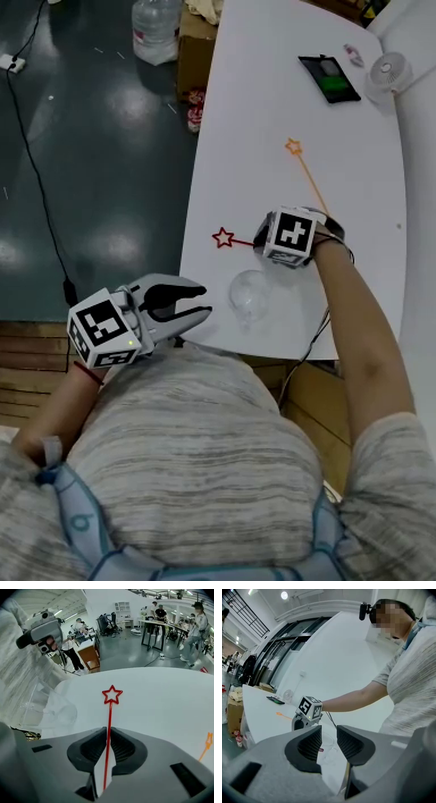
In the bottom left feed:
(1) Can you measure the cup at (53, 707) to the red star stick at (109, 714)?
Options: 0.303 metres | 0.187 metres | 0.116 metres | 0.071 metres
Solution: 0.187 metres
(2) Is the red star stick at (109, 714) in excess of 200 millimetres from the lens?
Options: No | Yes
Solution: No
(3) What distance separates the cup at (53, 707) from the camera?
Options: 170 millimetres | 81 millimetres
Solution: 170 millimetres
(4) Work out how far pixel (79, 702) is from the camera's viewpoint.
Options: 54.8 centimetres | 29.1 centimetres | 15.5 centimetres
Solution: 15.5 centimetres
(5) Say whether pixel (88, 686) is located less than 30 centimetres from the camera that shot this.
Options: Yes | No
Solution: Yes
